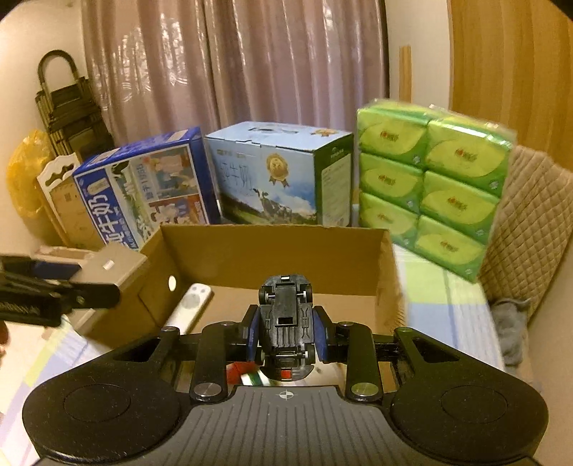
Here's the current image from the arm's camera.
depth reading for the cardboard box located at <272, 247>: 37 cm
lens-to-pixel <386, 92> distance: 105 cm
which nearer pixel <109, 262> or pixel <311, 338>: Pixel <311, 338>
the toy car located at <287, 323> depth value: 12 cm
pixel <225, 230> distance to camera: 36 cm
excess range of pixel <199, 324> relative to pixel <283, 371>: 27 cm
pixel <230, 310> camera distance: 41 cm
